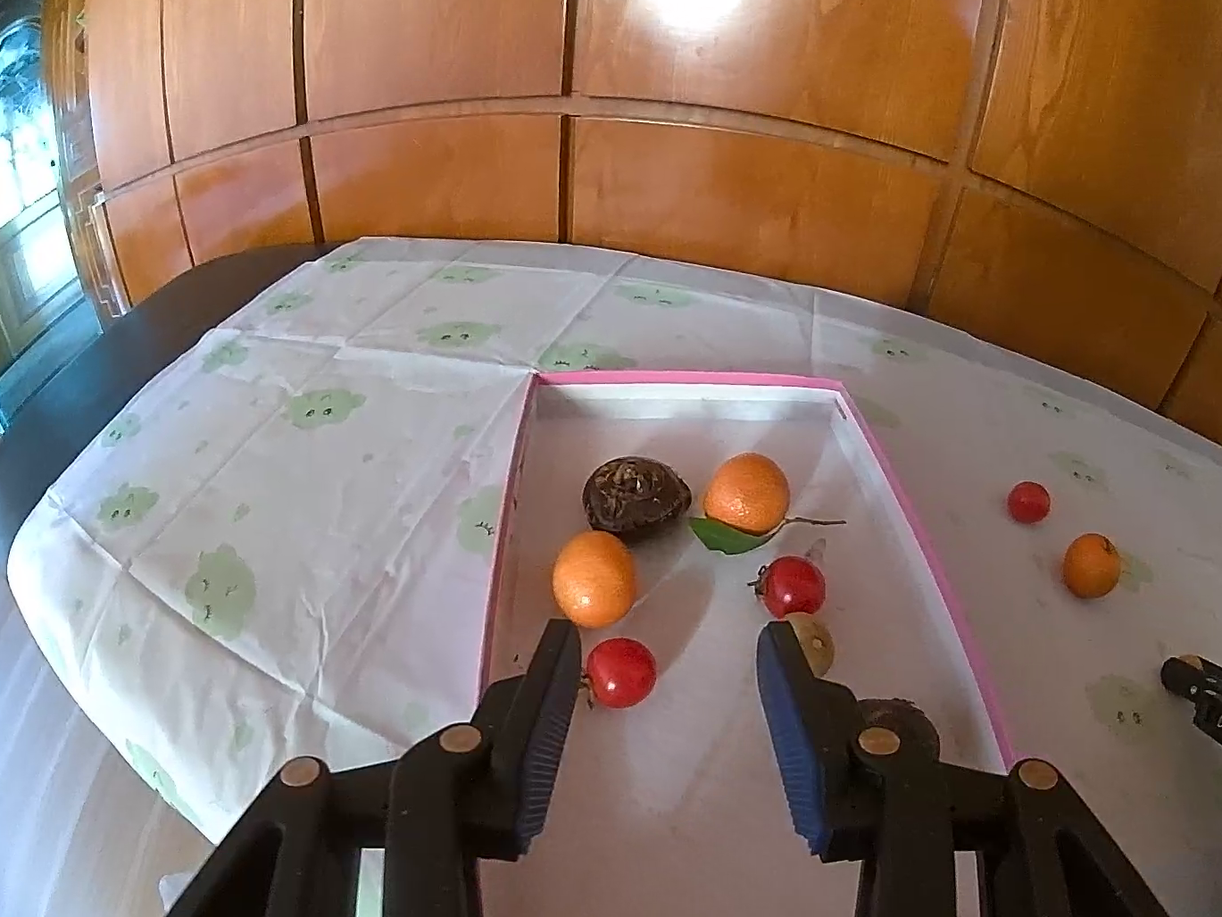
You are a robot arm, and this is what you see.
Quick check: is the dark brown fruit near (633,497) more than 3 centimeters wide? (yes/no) yes
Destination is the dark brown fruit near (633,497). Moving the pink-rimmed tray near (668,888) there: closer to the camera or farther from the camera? farther
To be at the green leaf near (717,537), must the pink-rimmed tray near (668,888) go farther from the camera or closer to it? farther
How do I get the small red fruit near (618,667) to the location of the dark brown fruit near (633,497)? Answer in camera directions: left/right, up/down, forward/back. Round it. 0 centimeters right / 6 centimeters up / 6 centimeters forward
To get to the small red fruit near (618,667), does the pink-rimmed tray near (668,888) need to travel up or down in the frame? up
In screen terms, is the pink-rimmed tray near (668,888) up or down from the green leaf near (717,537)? down
